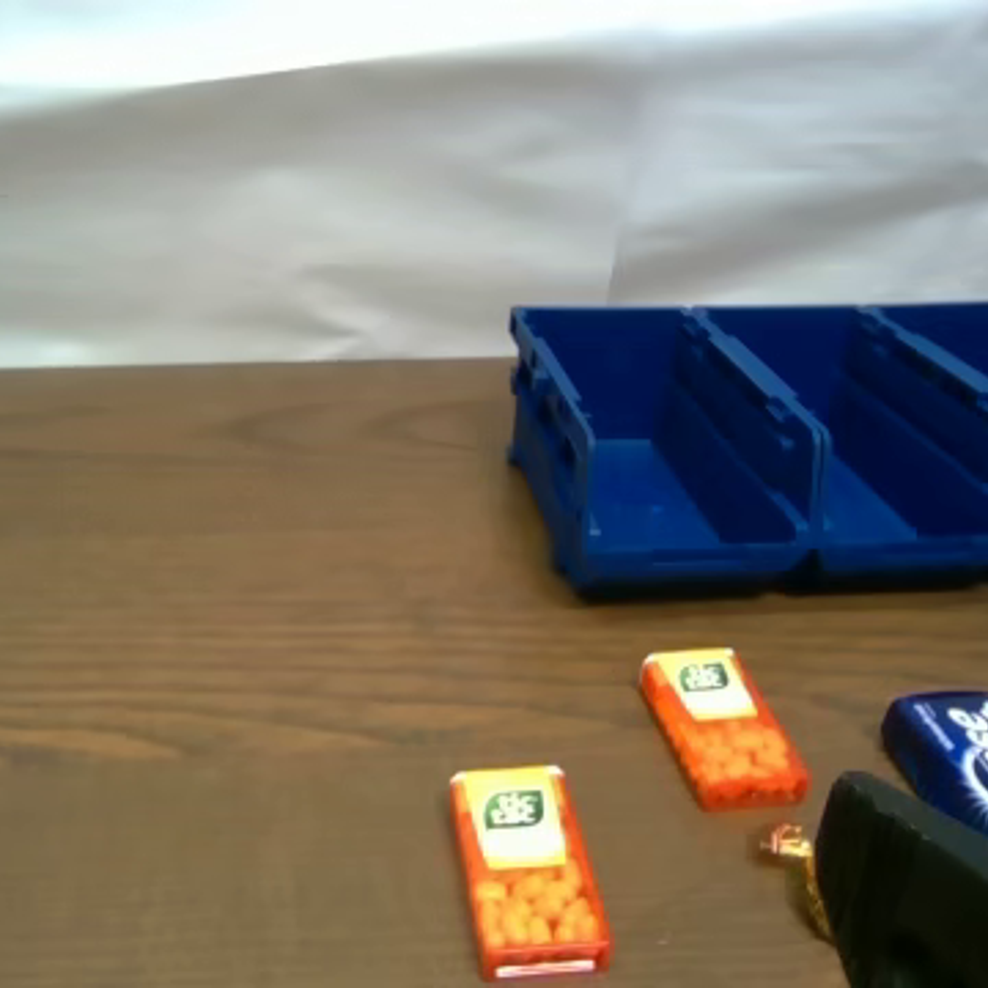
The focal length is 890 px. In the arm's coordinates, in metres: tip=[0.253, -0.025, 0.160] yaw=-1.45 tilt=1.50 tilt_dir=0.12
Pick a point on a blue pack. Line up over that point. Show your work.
Blue pack: pixel (983, 778)
Going straight down, the gripper lands: below the image
Error right in the image ≈ 0.192 m
Error up in the image ≈ 0.146 m
Image right, in the arm's axes = (cos(yaw), sin(yaw)) = (cos(-1.45), sin(-1.45)) = (0.121, -0.993)
Image up, in the arm's axes = (-sin(yaw), cos(yaw)) = (0.993, 0.121)
Move = error right · image right + error up · image up = 0.192 · (0.121, -0.993) + 0.146 · (0.993, 0.121) = (0.168, -0.173) m
Goal = tip + move = (0.253, -0.025) + (0.168, -0.173) = (0.421, -0.198) m
Length of the move = √(0.168² + (-0.173)²) = 0.241 m
Lined up before the move (within 0.02 m)? 0.241 ≥ 0.02, so no
